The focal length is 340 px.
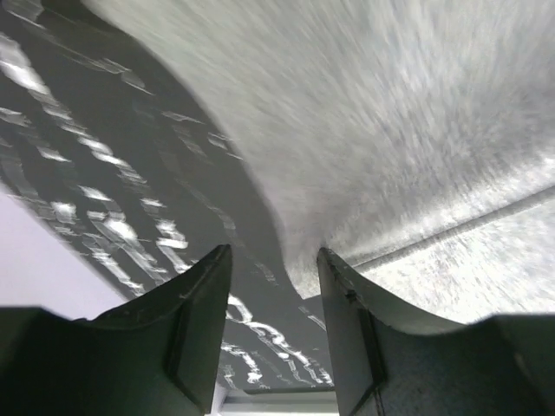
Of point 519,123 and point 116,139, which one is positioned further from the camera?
point 116,139

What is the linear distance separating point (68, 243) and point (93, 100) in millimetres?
144

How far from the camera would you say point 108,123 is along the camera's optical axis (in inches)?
7.17

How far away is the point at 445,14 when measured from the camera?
0.109m

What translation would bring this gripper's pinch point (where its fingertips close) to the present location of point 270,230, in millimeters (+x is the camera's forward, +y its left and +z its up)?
(42, 3, 8)

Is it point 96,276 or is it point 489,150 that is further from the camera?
point 96,276

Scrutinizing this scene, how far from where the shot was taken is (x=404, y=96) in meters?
0.127

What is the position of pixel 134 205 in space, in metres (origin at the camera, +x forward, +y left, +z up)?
(0.215, 0.092, 0.003)

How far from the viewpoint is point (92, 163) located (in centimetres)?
20.5

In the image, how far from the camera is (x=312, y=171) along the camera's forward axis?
160 millimetres

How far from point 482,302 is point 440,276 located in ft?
0.089

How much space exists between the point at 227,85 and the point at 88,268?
0.220 m

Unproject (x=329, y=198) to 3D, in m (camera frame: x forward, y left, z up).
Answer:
(0.165, -0.025, 0.006)

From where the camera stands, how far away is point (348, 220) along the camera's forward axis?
149 mm

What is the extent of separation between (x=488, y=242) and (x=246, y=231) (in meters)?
0.123

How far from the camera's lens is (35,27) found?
0.161 metres

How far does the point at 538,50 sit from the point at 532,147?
0.034m

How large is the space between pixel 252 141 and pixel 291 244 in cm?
6.4

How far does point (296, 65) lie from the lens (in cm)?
13.3

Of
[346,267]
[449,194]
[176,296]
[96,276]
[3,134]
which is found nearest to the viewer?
[176,296]

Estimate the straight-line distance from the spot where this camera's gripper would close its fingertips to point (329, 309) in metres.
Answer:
0.037

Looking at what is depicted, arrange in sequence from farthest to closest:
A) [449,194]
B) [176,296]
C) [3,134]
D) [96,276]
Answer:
[96,276] → [3,134] → [449,194] → [176,296]

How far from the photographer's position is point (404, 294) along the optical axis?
0.183 meters

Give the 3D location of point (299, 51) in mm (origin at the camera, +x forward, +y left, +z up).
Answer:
(130, -8, 62)

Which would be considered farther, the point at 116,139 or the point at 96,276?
the point at 96,276

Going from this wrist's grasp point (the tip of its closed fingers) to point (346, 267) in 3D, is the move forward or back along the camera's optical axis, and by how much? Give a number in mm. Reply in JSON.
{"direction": "back", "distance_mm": 33}

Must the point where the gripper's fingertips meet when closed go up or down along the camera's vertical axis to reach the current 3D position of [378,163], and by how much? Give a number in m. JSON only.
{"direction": "up", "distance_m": 0.040}
